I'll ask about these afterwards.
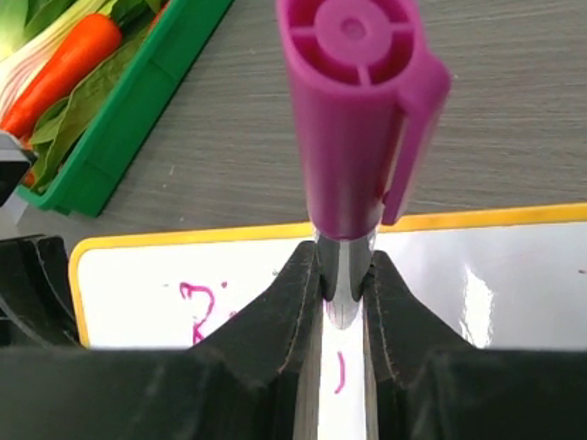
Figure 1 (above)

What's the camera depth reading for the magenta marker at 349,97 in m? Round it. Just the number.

0.05

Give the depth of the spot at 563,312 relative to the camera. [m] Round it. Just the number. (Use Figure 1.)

0.17

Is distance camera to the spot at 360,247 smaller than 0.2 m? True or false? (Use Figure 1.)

True.

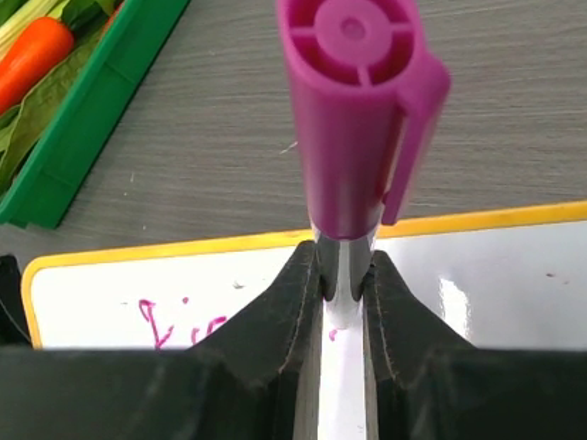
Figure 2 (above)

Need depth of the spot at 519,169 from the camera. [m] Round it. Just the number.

0.32

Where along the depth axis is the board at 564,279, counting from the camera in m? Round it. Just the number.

0.16

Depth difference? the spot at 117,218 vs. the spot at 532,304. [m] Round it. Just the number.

0.36

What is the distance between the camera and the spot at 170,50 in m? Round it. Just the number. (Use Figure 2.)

0.60

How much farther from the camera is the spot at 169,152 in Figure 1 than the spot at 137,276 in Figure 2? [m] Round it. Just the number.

0.32

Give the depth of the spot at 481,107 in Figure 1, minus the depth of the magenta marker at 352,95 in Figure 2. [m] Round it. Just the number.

0.32

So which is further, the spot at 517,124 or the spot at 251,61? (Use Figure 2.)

spot at 251,61

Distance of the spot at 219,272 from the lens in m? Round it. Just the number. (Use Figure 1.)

0.25

